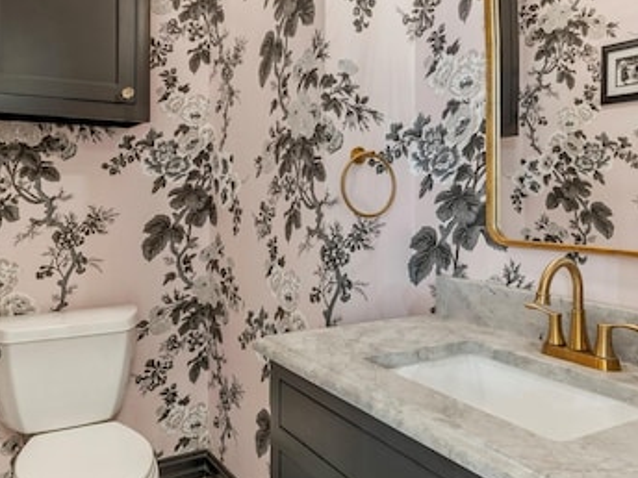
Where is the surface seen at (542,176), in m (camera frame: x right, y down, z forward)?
(0.49, -0.14, 1.27)

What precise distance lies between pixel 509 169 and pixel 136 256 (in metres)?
1.34

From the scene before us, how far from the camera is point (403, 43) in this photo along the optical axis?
1.53 meters

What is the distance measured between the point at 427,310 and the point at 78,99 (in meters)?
1.19

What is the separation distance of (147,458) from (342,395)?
0.88m

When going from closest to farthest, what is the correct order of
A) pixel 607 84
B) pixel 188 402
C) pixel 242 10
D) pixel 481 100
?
pixel 607 84 < pixel 481 100 < pixel 242 10 < pixel 188 402

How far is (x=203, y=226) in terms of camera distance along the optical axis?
216 centimetres

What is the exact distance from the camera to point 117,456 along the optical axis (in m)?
1.58

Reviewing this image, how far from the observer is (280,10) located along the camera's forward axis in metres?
1.62

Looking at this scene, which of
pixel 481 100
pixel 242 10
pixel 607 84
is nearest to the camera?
pixel 607 84

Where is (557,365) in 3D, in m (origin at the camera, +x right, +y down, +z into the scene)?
(0.44, 0.23, 1.09)

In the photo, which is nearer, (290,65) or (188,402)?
(290,65)

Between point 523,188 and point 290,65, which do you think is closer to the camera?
point 523,188

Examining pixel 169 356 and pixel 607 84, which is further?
pixel 169 356

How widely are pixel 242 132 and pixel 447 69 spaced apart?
0.75 m

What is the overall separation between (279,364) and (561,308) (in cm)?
59

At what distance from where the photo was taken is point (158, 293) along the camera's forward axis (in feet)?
6.87

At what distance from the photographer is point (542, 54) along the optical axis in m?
1.25

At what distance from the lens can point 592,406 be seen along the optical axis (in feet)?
3.33

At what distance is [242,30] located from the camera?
1871mm

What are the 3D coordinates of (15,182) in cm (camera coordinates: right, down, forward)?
(-102, -19, 182)

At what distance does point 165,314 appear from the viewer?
6.95 feet

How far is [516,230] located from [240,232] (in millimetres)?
964
